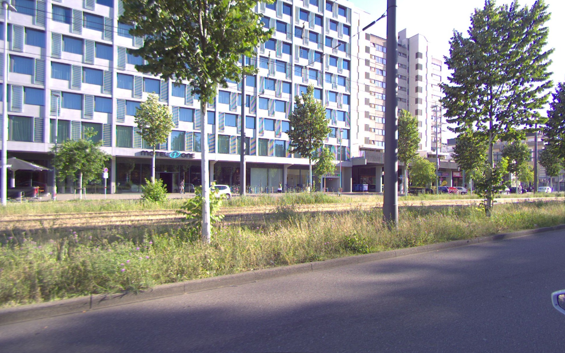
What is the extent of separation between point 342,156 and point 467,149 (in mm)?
21224

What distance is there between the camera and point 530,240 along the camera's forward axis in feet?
24.0

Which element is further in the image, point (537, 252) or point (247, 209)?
point (247, 209)

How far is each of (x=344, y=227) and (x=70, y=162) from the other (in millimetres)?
26654

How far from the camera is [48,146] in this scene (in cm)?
2930

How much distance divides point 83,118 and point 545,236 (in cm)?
3711

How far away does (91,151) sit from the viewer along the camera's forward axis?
80.0ft

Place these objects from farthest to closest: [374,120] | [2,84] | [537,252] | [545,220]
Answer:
[374,120], [2,84], [545,220], [537,252]

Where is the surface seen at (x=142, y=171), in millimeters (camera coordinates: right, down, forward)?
(-38206, -1203, 79298)

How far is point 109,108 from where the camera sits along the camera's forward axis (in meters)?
32.3

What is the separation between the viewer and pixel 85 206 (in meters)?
12.2

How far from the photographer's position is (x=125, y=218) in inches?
359

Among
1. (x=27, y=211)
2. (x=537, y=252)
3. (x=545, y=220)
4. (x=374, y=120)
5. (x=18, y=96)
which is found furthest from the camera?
(x=374, y=120)

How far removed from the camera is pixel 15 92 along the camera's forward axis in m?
28.2

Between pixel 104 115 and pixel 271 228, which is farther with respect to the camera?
pixel 104 115

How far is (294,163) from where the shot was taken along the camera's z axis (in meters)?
46.4

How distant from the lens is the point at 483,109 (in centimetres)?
1011

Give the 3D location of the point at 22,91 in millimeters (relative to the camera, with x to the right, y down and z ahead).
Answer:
(-25475, -8030, 28663)

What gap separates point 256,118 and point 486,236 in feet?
117

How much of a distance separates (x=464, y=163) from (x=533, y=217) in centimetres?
2293

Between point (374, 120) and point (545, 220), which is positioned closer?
point (545, 220)

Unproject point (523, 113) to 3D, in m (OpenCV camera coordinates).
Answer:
(7.95, -2.00, 9.54)

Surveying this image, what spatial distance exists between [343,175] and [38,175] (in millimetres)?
68937
